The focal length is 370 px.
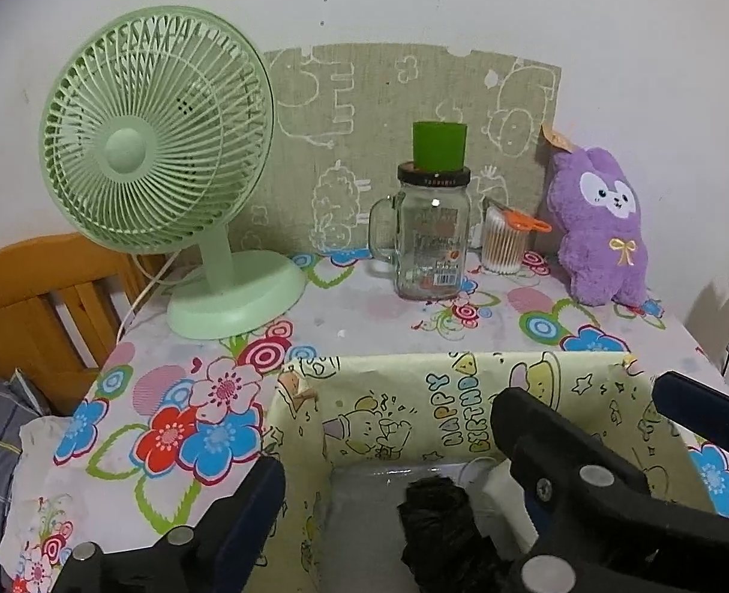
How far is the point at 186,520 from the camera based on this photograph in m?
0.192

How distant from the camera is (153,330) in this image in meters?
0.382

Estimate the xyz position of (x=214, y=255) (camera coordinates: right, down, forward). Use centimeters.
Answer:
(-16.3, -5.0, 38.0)

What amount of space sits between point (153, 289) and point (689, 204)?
2.872 feet

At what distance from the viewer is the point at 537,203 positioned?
476 mm

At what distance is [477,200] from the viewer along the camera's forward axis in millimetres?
480

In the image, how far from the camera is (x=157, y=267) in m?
0.485

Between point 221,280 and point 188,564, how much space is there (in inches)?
14.26

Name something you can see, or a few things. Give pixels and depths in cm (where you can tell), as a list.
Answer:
- glass jar [432,232]
- yellow cartoon-print box [458,392]: 17.7 cm
- green desk fan [158,183]: 23.8 cm
- purple plush rabbit [603,220]: 36.5 cm
- white soft pillow [510,498]: 14.9 cm
- cotton-swab tub [503,240]: 42.2 cm

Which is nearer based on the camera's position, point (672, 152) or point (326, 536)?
point (326, 536)

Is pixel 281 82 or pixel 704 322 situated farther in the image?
pixel 704 322

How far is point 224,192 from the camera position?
0.272 m

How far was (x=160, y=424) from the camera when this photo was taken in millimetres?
264

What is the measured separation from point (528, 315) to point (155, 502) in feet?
1.264

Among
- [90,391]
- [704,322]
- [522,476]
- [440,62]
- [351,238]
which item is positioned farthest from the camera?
[704,322]

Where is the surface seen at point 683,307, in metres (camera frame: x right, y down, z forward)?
(0.655, -0.013, 0.559)

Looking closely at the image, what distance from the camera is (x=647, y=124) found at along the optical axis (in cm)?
39.1

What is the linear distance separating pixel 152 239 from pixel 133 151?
85 millimetres
